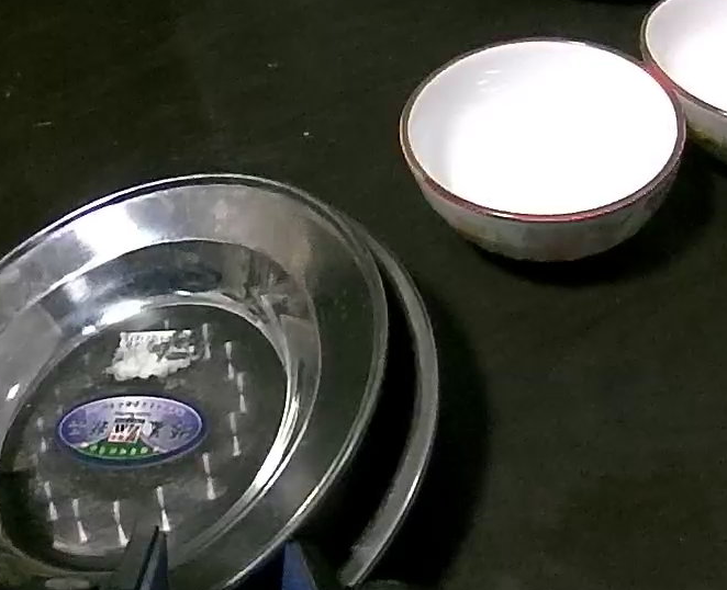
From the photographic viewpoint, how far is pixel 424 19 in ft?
1.171

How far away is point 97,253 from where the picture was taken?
0.753 feet

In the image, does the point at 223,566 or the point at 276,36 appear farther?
the point at 276,36

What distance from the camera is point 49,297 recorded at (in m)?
0.225

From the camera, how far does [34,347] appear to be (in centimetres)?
21.9

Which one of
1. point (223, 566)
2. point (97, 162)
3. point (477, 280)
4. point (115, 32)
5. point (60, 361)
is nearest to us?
point (223, 566)

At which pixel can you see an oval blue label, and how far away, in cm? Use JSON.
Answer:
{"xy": [133, 434], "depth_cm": 19.5}

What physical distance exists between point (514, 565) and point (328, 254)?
91mm

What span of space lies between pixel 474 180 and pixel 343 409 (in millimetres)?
103

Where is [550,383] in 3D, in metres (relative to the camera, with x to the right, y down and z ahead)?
(0.054, 0.024, 0.227)

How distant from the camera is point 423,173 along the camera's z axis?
236mm

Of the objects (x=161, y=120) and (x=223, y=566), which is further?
(x=161, y=120)

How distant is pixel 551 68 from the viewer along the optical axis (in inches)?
10.33

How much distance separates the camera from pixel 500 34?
1.109 ft

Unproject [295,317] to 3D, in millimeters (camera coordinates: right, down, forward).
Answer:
(-17, 6, 201)

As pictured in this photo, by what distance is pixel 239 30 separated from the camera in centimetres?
38.5

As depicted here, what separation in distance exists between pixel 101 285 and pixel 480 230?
4.34 inches

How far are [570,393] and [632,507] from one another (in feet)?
0.127
